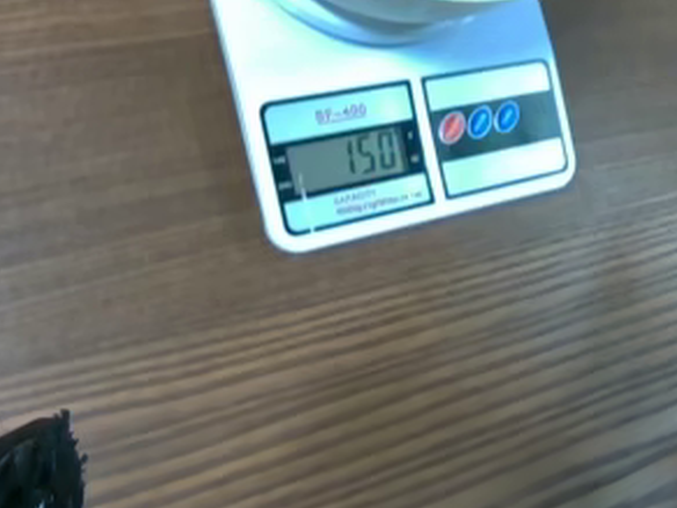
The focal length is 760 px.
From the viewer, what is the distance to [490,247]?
1.145 feet

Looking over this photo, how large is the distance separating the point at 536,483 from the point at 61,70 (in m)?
0.269

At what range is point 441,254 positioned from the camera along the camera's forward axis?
34.2 cm

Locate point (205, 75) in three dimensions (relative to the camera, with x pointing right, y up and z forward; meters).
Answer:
(-0.055, 0.075, 0.323)

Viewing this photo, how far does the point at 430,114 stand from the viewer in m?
0.327

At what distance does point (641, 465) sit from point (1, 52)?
13.17 inches

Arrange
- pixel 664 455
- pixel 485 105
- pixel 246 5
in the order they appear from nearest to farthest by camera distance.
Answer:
pixel 246 5, pixel 485 105, pixel 664 455

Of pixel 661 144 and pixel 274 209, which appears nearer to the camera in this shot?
pixel 274 209

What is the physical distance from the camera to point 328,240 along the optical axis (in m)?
0.315

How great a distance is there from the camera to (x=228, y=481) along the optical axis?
309 millimetres

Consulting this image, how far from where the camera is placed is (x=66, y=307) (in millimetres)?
301

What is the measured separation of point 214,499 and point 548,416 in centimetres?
15.1

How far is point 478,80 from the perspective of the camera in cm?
33.3

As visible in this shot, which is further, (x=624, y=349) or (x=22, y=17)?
(x=624, y=349)

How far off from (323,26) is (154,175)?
0.297ft

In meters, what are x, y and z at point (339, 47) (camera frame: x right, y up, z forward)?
(0.001, 0.087, 0.315)

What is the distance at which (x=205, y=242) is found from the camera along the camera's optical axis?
31.6 cm

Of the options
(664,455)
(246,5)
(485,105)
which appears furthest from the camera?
(664,455)

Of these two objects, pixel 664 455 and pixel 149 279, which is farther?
pixel 664 455

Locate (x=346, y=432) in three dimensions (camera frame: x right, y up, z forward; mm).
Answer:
(5, -74, 323)

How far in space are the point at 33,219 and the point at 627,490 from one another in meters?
0.288

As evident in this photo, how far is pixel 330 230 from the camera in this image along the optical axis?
12.40 inches

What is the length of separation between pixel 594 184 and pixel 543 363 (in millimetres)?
94
